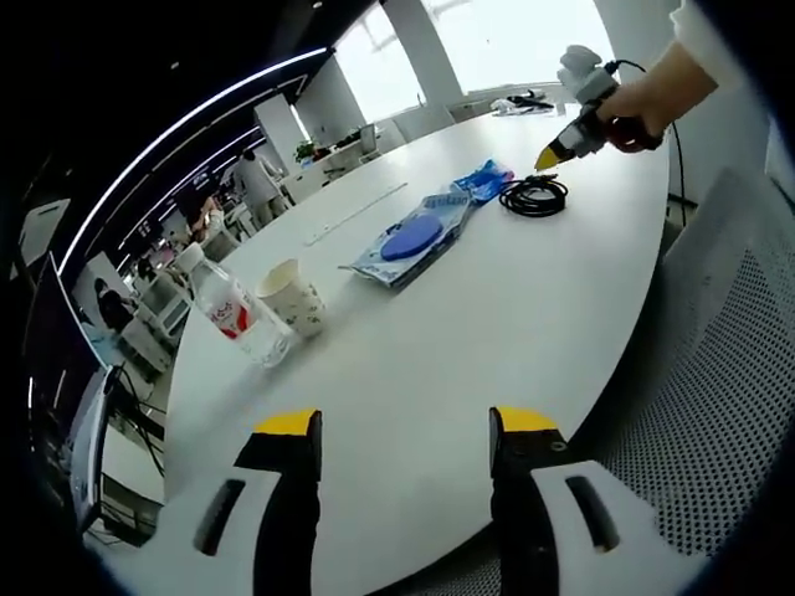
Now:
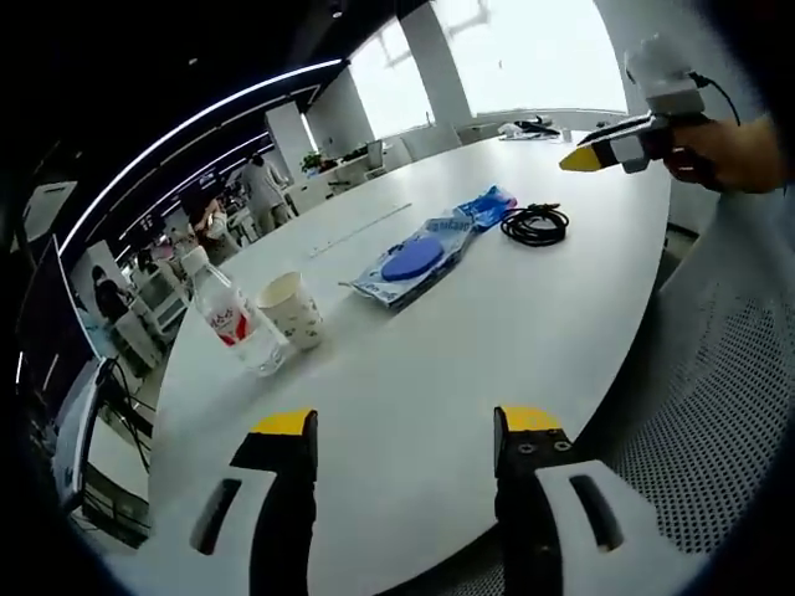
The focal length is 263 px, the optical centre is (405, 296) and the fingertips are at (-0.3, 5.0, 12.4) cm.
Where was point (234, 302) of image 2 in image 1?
[232, 294]
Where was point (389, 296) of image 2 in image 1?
[389, 275]
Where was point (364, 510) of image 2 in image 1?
[370, 504]
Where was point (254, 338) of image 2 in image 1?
[255, 329]
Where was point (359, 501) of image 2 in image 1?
[365, 494]
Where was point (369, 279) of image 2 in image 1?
[369, 261]
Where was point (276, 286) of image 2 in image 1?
[275, 274]
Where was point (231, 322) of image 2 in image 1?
[231, 314]
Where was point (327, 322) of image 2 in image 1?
[328, 307]
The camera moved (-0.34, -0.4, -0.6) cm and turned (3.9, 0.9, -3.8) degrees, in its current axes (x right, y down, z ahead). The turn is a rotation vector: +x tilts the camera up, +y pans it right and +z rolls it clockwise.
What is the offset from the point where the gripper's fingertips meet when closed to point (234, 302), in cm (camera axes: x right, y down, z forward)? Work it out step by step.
Match in image 1: (232, 294)
Lens distortion: too large to triangulate
Estimated depth ~ 24.1 cm
Right of the camera ~ -18.5 cm
Down from the camera ~ 0.7 cm
Offset = (right, down, depth) - fingertips = (-18.5, 0.7, 24.1) - (-0.3, 5.0, 12.4) = (-18.2, -4.3, 11.7) cm
If I closed now, would that point be between the fingertips? no
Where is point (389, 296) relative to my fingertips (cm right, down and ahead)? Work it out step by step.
Match in image 1: (389, 275)
Lens distortion: small
Without the rotation = (389, 275) rotated by (-3.9, -0.9, 3.8) degrees = (386, 292)
Disparity in y = 292 - 296 = -4 px, too small to triangulate
Estimated depth ~ 32.2 cm
Right of the camera = (x - centre x) * depth / focal length = (389 - 405) * 32.2 / 263 = -2.0 cm
Down from the camera = (y - centre y) * depth / focal length = (296 - 296) * 32.2 / 263 = 0.0 cm
Offset = (right, down, depth) - fingertips = (-2.0, 0.0, 32.2) - (-0.3, 5.0, 12.4) = (-1.7, -5.0, 19.8) cm
If I closed now, would that point be between the fingertips? no
